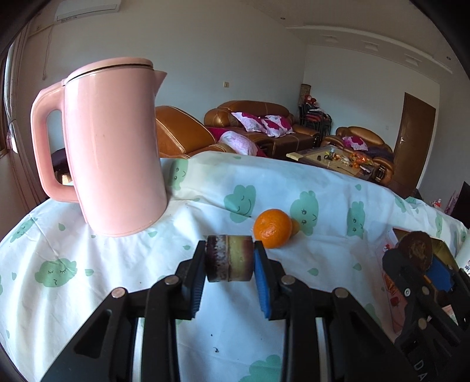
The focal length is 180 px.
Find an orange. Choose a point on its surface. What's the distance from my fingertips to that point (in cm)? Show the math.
Where the fingertips would meet: at (229, 248), depth ≈ 13.1 cm
Orange: at (272, 228), depth ≈ 19.5 cm
Forward = object depth - fingertip depth = 19.5 - 13.1 = 6.4 cm
Right of the fingertips ≈ 4.8 cm
Down from the fingertips ≈ -0.5 cm
Distance = √(forward² + right² + down²) = √(6.4² + 4.8² + (-0.5)²) = 8.0 cm
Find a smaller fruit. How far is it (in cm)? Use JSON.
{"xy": [295, 227], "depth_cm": 22.5}
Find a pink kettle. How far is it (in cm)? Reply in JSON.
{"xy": [115, 147], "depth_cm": 15.9}
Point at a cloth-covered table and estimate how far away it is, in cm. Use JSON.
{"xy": [117, 264], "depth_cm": 16.4}
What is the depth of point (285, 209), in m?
0.255
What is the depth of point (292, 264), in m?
0.190
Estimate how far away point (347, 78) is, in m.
2.732
